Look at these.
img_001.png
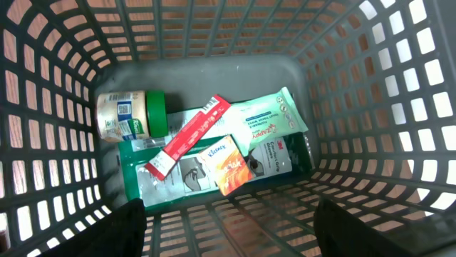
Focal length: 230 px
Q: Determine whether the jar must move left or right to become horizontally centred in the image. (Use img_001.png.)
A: Right
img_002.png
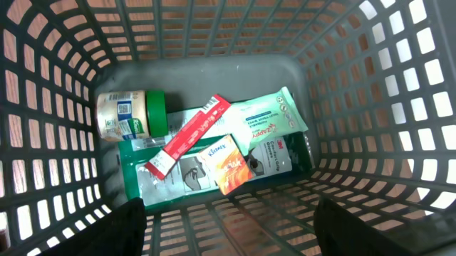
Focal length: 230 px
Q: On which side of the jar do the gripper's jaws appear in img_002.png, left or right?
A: Right
